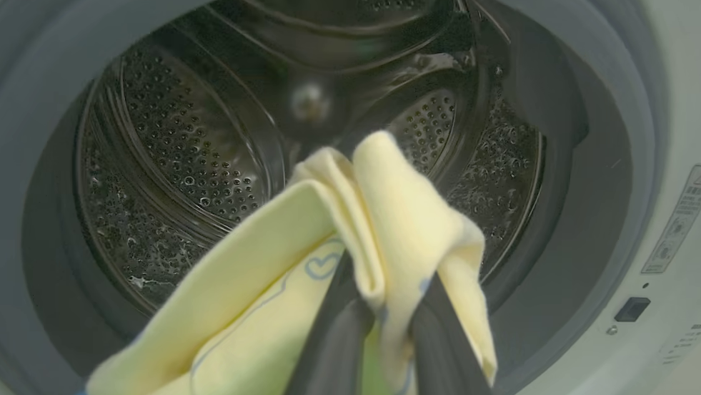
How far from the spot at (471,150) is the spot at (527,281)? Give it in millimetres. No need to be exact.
Around 213 mm

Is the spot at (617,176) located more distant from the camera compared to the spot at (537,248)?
No

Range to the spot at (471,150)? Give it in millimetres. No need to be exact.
Around 417 mm

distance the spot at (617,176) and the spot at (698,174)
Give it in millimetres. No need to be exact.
Around 44 mm

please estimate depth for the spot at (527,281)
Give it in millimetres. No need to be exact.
Around 240 mm

